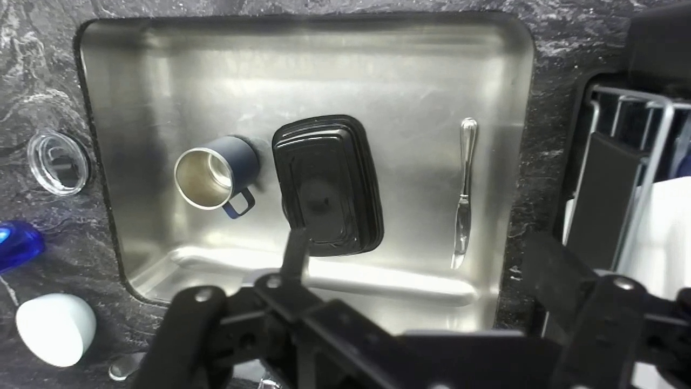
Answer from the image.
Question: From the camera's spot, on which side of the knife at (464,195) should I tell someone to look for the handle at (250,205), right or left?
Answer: left

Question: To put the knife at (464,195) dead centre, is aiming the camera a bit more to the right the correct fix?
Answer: yes

